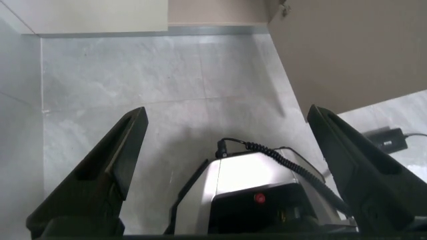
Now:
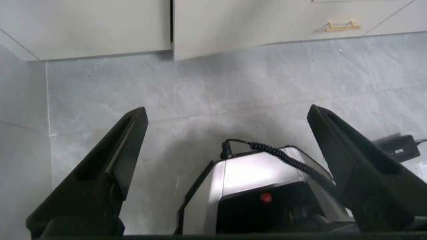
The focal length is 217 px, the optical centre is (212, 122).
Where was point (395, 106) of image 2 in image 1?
[387, 100]
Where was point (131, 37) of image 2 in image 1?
[128, 14]
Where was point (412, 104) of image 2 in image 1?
[403, 99]
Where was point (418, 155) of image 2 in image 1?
[406, 147]
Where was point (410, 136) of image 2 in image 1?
[399, 129]
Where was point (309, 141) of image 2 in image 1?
[301, 130]
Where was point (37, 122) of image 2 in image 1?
[30, 96]
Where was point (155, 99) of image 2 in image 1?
[150, 81]
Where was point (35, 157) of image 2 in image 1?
[26, 130]
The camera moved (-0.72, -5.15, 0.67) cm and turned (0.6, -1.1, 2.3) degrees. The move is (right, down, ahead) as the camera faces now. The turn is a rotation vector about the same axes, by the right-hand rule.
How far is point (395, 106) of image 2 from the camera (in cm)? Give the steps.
In image 1: (387, 100)
Lens distortion: too large to triangulate
Estimated depth: about 101.7 cm
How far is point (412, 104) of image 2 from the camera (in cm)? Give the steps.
In image 1: (403, 99)
Lens distortion: too large to triangulate
Estimated depth: about 103.5 cm
